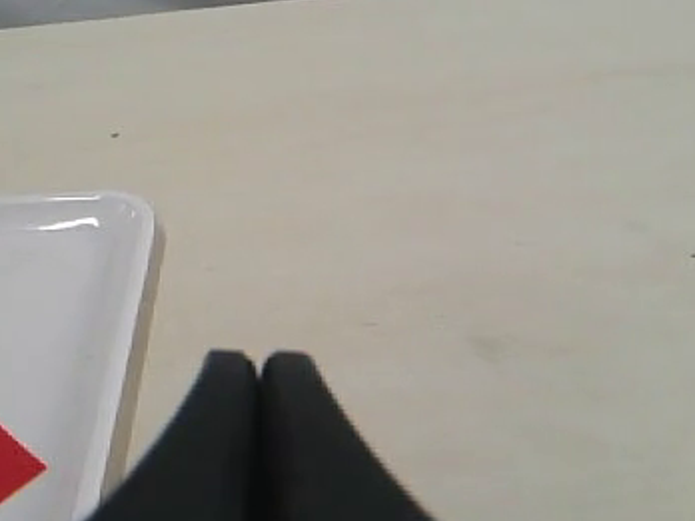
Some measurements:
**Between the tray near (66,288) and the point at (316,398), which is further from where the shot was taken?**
tray near (66,288)

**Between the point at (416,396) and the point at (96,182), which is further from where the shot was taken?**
point at (96,182)

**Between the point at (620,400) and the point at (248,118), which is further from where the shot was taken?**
point at (248,118)

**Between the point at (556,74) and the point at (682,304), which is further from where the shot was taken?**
point at (556,74)

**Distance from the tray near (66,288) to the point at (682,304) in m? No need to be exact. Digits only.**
0.26

